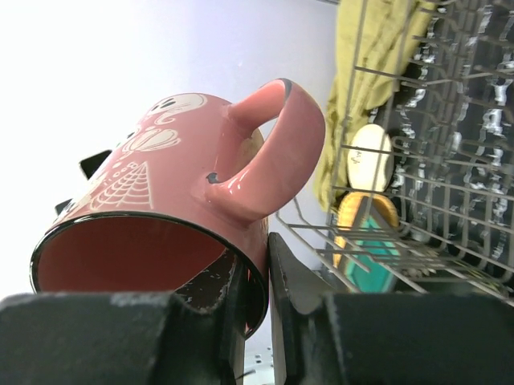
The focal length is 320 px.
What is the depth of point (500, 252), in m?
0.38
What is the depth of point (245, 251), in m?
0.10
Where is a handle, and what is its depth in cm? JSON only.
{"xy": [283, 166], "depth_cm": 9.7}
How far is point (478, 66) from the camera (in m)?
0.43
